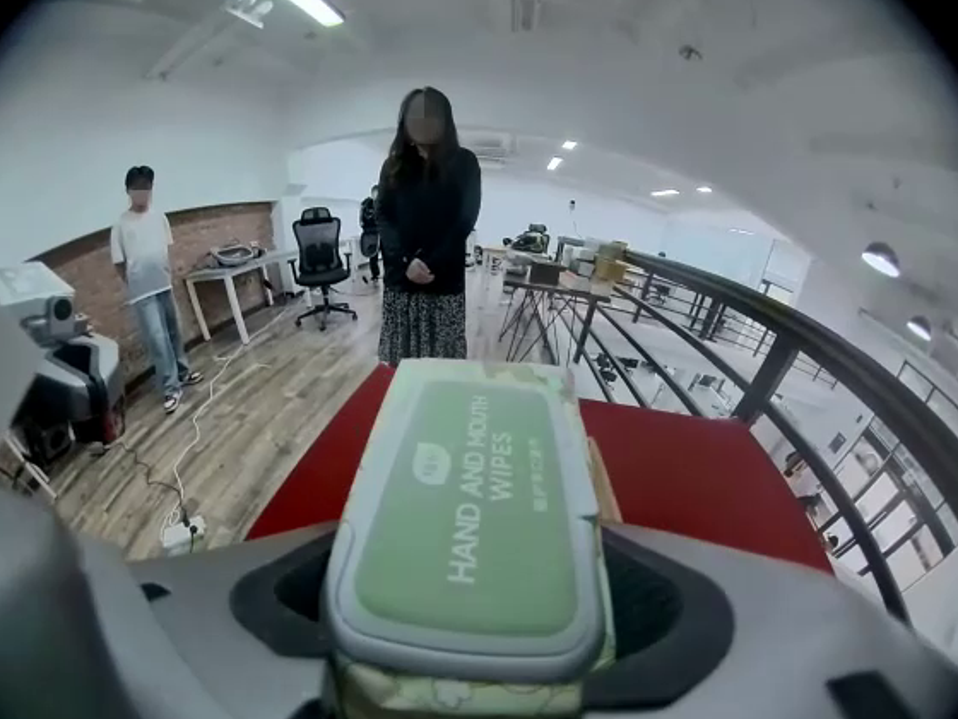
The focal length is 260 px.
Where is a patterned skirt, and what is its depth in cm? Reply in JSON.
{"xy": [423, 327], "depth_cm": 118.9}
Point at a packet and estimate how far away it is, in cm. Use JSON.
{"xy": [467, 514], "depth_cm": 8.3}
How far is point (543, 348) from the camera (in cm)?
236.3
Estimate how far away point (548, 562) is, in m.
0.07
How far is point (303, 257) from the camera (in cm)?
232.6
